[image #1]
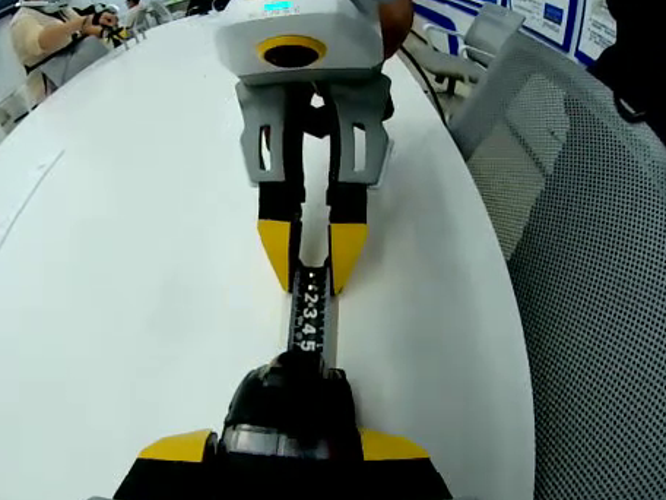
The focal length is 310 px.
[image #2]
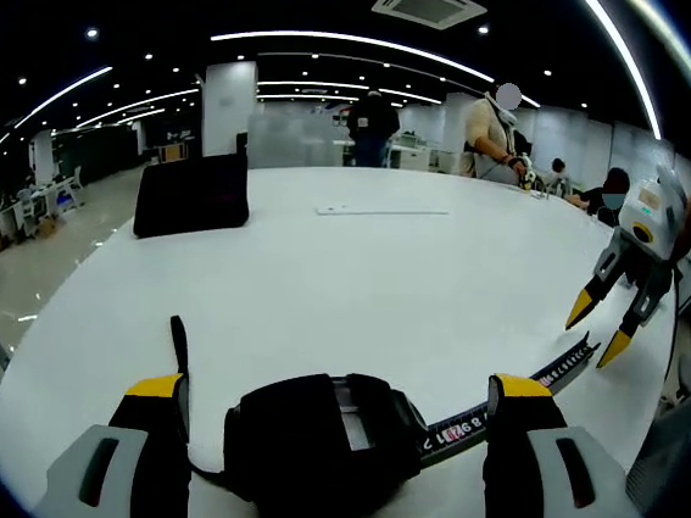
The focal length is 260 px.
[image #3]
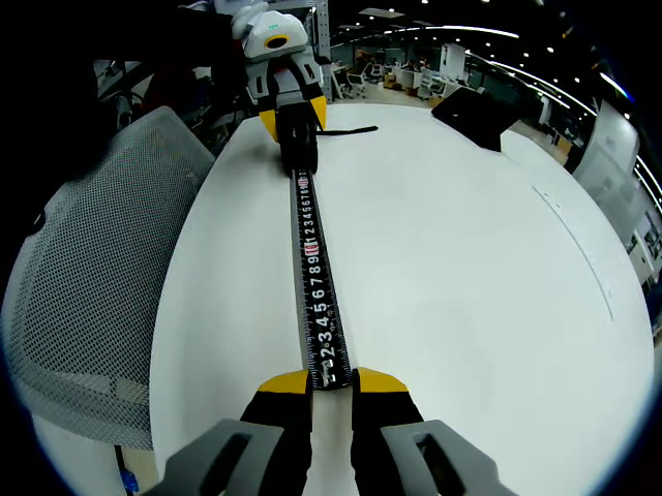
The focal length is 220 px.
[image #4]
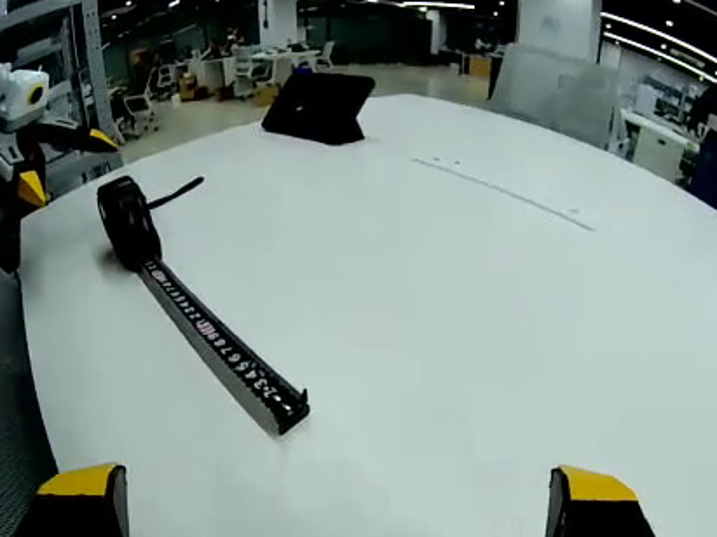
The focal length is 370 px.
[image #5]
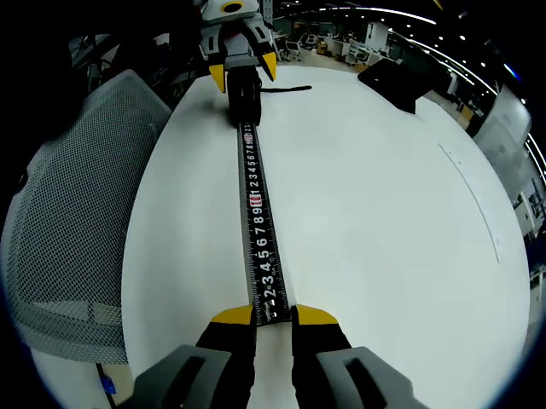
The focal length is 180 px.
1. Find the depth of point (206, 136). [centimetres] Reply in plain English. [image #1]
Approximately 32.6 cm.
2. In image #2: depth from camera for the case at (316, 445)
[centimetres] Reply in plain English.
It's roughly 6.4 cm from the lens.
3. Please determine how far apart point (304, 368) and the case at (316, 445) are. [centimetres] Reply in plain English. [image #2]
Just about 12.9 cm.
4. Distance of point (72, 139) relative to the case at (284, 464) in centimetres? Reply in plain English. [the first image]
My estimate is 60.9 cm.
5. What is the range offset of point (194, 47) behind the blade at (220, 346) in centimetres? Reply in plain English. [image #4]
I'd say 434.6 cm.
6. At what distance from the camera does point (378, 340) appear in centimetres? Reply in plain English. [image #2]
Roughly 21.9 cm.
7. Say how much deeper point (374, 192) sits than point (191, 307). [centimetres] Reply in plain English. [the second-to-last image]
My estimate is 17.6 cm.
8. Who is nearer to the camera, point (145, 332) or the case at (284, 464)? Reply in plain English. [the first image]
Pretty sure it's the case at (284, 464).
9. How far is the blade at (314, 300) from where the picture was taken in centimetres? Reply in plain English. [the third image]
It's 14.2 cm away.
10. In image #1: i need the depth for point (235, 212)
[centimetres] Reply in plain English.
Point (235, 212) sits about 24.7 cm away.
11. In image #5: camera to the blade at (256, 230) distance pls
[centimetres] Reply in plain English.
It's about 14.5 cm away.
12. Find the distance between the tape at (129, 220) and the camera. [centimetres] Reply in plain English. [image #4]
Roughly 31.2 cm from the viewpoint.
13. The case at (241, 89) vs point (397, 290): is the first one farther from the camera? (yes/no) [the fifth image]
yes
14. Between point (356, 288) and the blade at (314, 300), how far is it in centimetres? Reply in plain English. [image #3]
About 3.4 cm apart.
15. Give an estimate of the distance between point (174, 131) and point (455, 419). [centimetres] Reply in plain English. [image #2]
577.7 cm
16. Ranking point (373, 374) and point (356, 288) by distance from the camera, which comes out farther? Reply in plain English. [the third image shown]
It's point (356, 288).
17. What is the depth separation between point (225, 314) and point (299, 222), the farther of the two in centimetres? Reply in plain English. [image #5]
by 7.6 cm
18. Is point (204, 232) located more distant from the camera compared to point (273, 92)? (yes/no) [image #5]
no
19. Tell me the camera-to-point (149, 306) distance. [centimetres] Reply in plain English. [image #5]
Approximately 11.7 cm.
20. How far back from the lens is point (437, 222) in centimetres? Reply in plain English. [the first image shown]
It's roughly 24.4 cm from the lens.
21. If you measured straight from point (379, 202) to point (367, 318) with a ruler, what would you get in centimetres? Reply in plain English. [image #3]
Just about 12.4 cm.
